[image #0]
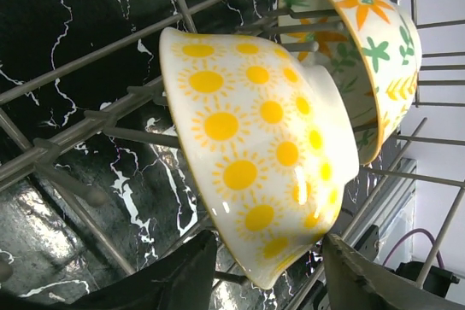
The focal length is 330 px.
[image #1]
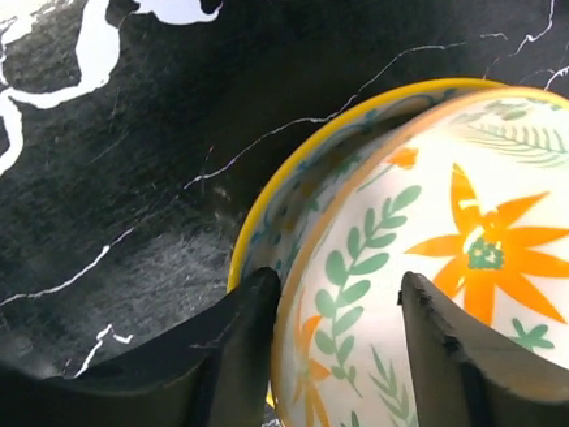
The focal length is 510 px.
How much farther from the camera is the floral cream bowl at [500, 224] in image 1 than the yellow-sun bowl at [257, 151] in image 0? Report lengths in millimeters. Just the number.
73
